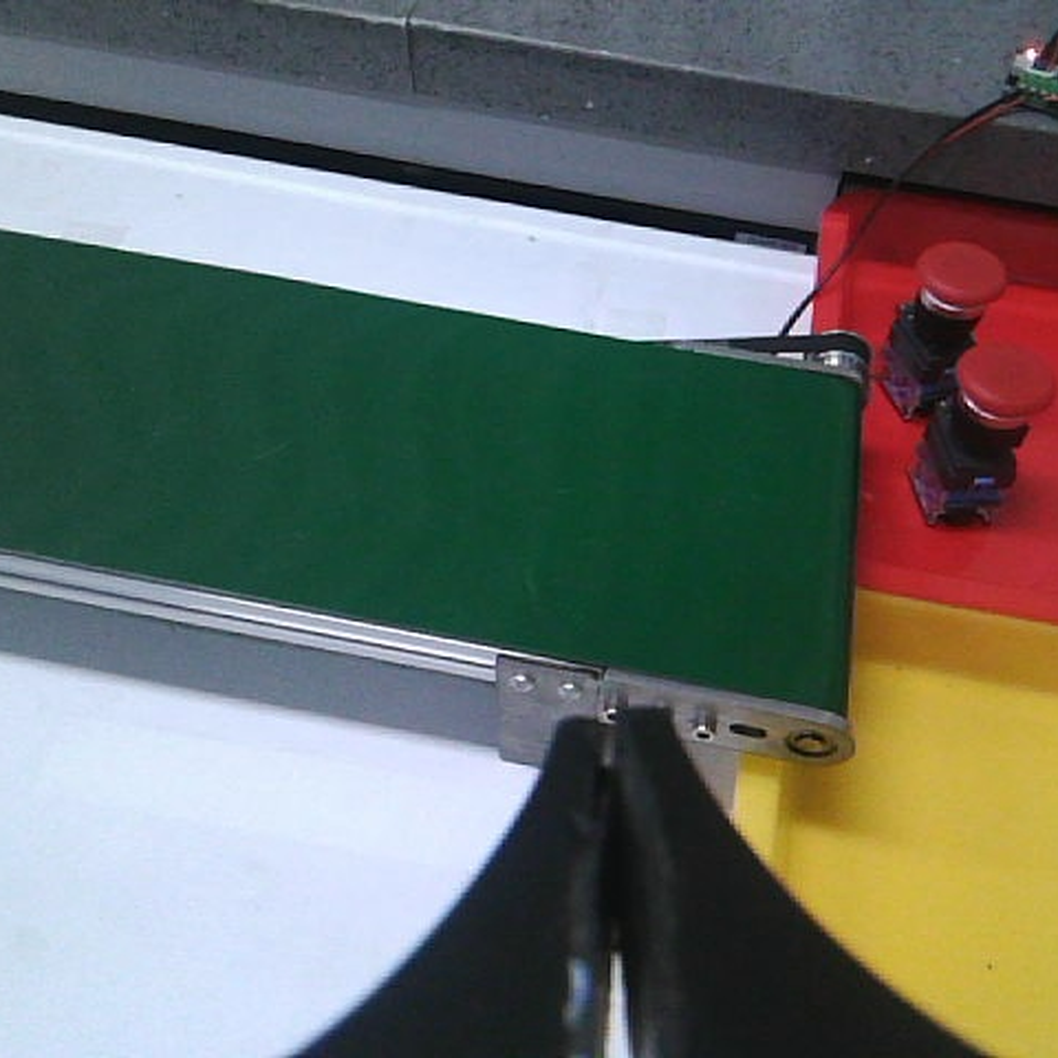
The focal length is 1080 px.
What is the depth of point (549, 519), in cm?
37.3
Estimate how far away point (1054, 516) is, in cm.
47.7
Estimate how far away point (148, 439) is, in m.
0.383
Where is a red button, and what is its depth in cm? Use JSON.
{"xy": [959, 274], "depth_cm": 45.7}
